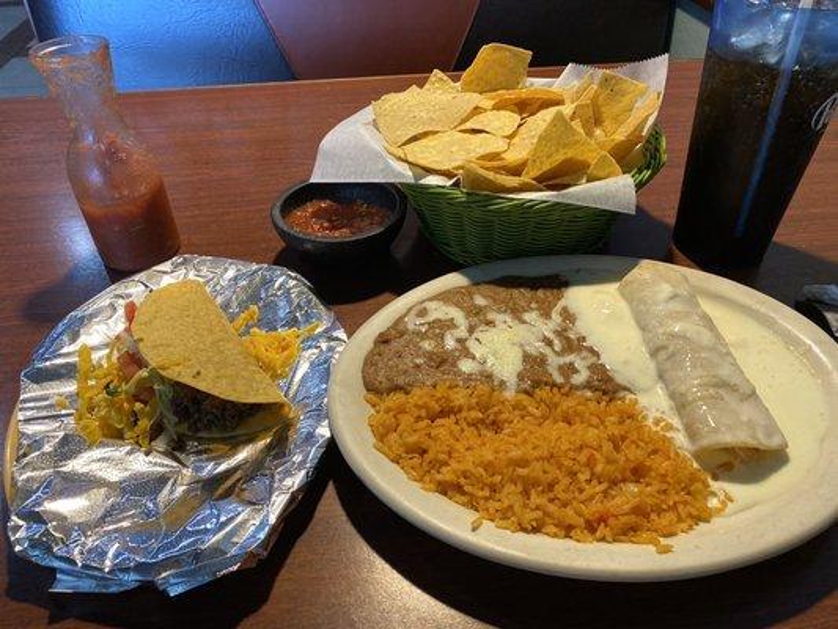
Q: Please estimate how far the crumpled foil at (165, 485) lies from the rolled tortilla at (697, 364).
A: Somewhere around 13.8 inches.
Q: Looking at the rolled tortilla, how wide is it?
A: That'd be about 1.9 inches.
Q: How far is the rolled tortilla from me, looking through this camera?
A: Looks like 24.4 inches.
Q: Give me the longest visible dimension of the glass salsa bottle.
A: It's about 7.3 inches long.
Q: How wide is the basket of tortilla chips at (518, 154) from the gripper's point of view?
A: Somewhere near 8.1 inches.
Q: How far away from the viewer does the crumpled foil sit?
A: 22.9 inches from the camera.
Q: Would you say the crumpled foil is wider than 19 inches? Answer yes or no.
A: No
Q: Please tell me the depth of the glass salsa bottle as seen from the camera.
A: Approximately 28.3 inches.
